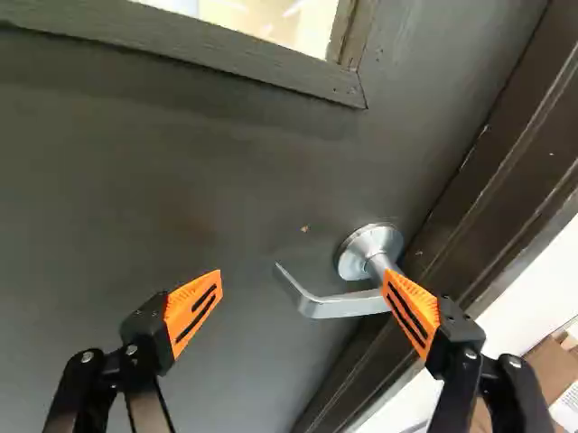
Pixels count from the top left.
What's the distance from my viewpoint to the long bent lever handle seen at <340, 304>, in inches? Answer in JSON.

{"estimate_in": 7.0}

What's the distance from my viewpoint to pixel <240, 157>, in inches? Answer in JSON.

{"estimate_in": 6.0}

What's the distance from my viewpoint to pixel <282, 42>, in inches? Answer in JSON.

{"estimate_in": 5.2}

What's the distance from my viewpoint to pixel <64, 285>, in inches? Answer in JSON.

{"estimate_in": 6.5}

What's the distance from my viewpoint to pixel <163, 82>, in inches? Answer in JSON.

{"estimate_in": 4.6}

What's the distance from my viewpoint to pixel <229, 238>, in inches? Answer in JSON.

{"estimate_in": 7.3}

